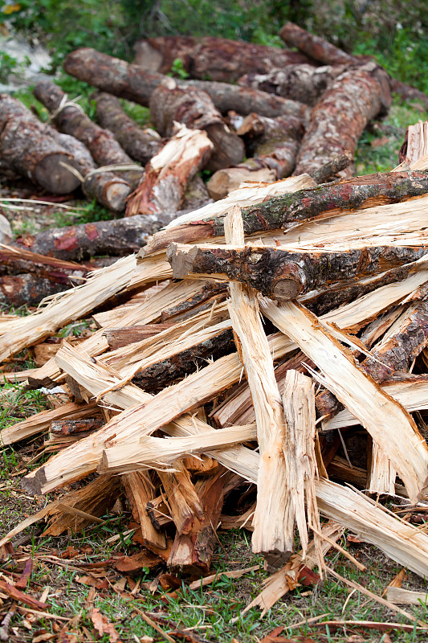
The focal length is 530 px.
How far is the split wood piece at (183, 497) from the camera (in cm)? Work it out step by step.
Edge pixels: (173, 462), (196, 531)
Real size ≈ 27.5 cm
Size in the image = √((196 - 173)² + (531 - 462)²) = 73 px
Distance from the camera = focal length × real size / size in the image = 530 × 27.5 / 73 = 199.7 cm
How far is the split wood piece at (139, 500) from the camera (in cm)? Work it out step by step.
Edge pixels: (134, 471), (159, 547)
Real size ≈ 32.0 cm
Size in the image = √((159 - 134)² + (547 - 471)²) = 80 px
Distance from the camera = focal length × real size / size in the image = 530 × 32.0 / 80 = 212.0 cm
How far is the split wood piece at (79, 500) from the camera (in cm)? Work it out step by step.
Edge pixels: (42, 535), (120, 480)
Real size ≈ 39.8 cm
Size in the image = √((120 - 42)² + (535 - 480)²) = 95 px
Distance from the camera = focal length × real size / size in the image = 530 × 39.8 / 95 = 222.0 cm
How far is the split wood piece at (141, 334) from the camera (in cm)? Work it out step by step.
Edge pixels: (106, 336), (176, 322)
Real size ≈ 35.5 cm
Size in the image = √((176 - 106)² + (336 - 322)²) = 71 px
Distance from the camera = focal length × real size / size in the image = 530 × 35.5 / 71 = 265.0 cm
